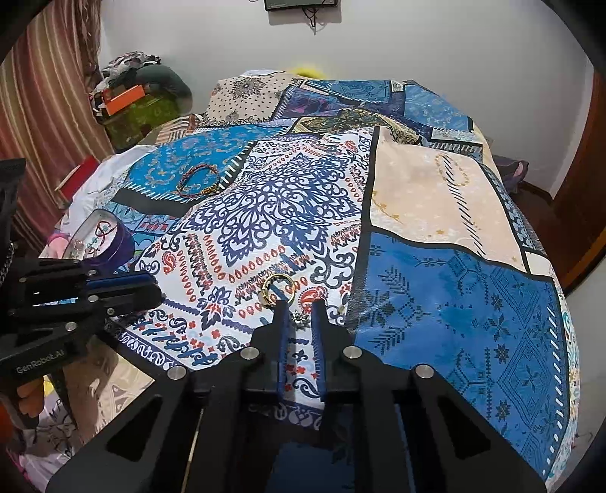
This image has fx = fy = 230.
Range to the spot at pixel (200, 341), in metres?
About 0.112 metres.
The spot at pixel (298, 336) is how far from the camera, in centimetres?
About 10.9 centimetres.
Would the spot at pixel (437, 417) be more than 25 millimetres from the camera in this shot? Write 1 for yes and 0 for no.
1
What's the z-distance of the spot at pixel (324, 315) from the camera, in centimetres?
About 10.5 centimetres.
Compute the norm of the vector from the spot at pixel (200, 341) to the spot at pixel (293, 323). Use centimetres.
About 5.2 centimetres.
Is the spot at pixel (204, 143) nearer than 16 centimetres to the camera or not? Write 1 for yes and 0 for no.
0
